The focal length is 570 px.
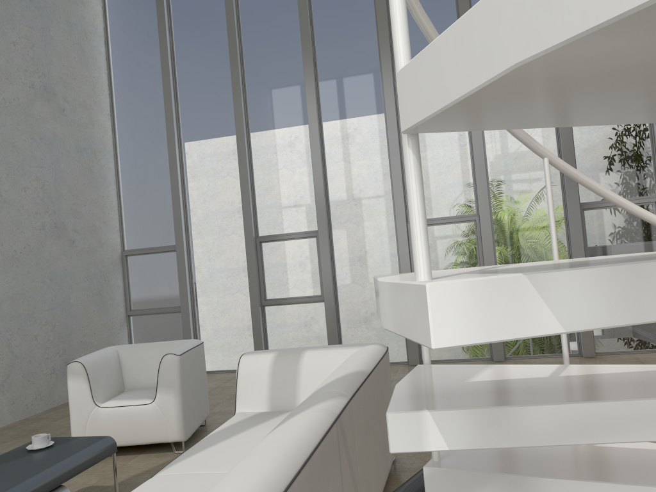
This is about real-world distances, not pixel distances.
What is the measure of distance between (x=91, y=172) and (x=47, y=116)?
865 millimetres

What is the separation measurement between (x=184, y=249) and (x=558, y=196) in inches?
173

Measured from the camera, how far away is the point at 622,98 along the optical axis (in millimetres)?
474

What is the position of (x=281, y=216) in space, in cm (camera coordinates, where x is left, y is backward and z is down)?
(56, -685, -35)

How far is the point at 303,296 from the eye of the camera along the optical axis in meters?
6.77

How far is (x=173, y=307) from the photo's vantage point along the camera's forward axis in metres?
7.16

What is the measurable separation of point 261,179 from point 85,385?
11.7ft

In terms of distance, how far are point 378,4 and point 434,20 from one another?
663mm

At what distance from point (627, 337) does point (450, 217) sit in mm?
2225

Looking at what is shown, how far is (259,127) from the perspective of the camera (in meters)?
6.92

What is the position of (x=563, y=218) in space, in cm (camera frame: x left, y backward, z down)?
(-254, -613, -29)

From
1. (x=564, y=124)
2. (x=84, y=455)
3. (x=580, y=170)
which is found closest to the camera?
(x=564, y=124)

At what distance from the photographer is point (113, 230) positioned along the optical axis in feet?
23.5

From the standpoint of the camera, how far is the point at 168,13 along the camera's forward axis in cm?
717

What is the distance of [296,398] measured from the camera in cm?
339

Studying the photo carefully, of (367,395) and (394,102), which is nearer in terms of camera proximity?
(367,395)

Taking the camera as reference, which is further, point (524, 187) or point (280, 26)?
point (280, 26)

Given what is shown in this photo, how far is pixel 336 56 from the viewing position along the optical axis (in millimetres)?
6714

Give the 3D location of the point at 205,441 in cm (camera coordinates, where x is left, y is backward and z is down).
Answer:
(62, -288, 99)

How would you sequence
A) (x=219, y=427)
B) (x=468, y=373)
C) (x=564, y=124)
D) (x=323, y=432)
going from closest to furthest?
(x=564, y=124), (x=468, y=373), (x=323, y=432), (x=219, y=427)

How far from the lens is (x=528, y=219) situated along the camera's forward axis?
6.21 m

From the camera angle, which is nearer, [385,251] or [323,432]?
[323,432]

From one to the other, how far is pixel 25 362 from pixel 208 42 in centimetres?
425
